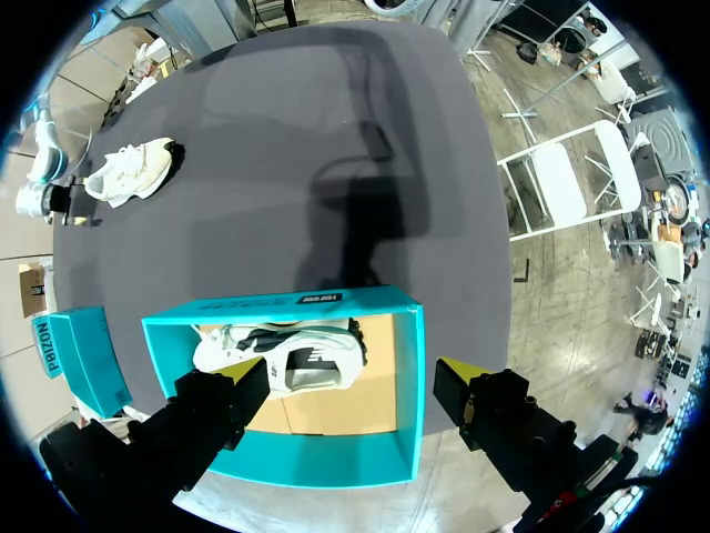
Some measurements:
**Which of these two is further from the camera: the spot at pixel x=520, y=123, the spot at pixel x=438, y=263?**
The spot at pixel x=520, y=123.

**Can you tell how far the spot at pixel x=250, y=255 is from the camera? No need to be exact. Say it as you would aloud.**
Thirty-six centimetres.

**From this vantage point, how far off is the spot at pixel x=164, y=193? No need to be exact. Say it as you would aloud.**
Thirty-five centimetres.

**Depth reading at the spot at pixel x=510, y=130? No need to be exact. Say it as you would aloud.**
One hundred eleven centimetres.

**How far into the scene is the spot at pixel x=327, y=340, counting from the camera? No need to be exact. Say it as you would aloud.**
Twenty-nine centimetres.

